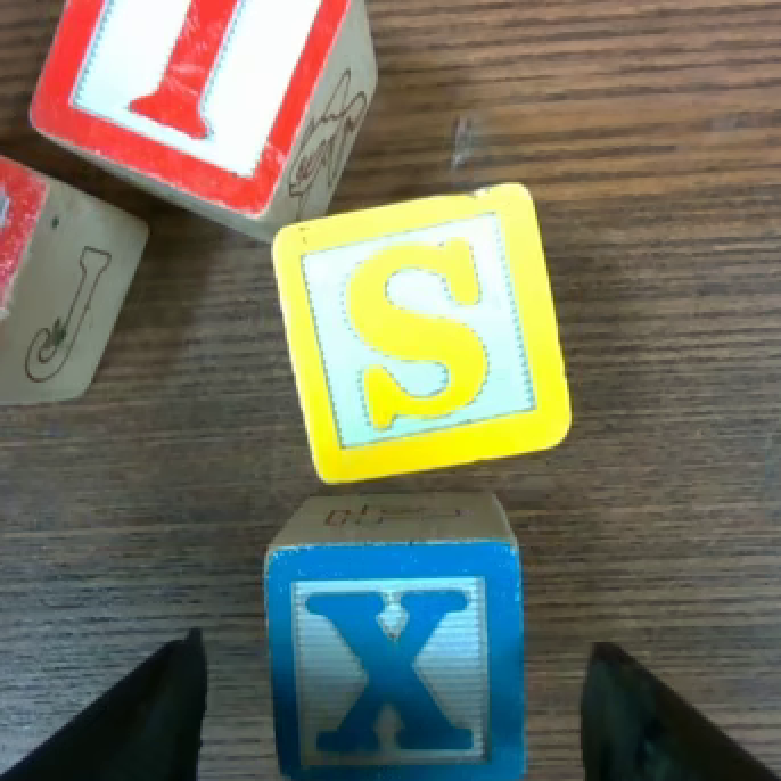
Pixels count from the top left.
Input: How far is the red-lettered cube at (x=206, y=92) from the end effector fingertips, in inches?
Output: Around 2.9 inches.
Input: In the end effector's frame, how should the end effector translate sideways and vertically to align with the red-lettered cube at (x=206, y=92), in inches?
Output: Left 0.8 inches, then up 2.7 inches.
